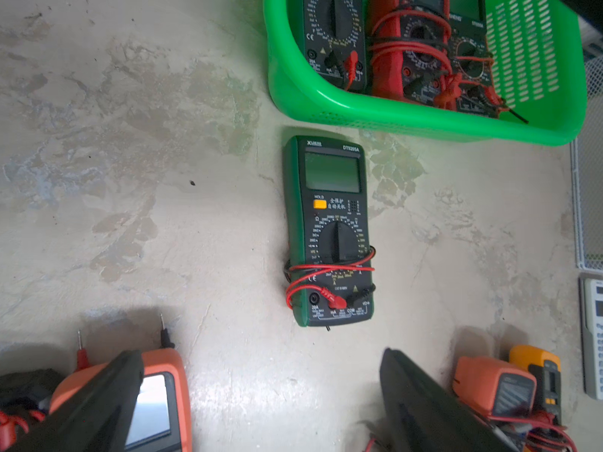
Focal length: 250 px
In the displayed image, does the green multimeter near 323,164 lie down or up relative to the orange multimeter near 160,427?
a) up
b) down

a)

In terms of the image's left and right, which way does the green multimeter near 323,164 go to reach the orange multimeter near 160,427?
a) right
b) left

b)

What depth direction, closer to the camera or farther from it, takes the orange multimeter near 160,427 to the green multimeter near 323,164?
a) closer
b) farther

b)

